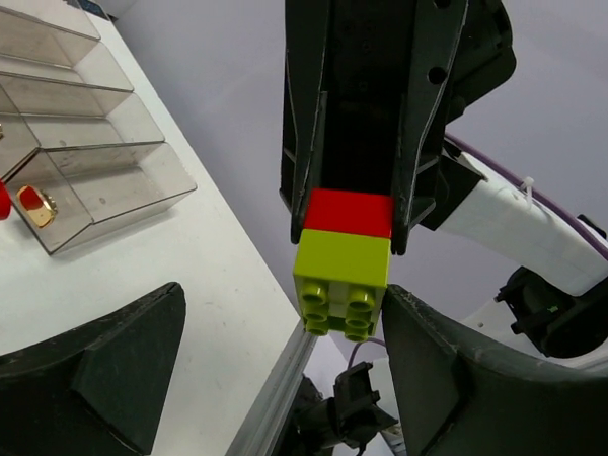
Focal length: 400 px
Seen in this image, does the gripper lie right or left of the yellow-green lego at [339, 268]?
Left
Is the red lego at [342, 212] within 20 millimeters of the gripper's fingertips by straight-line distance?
No
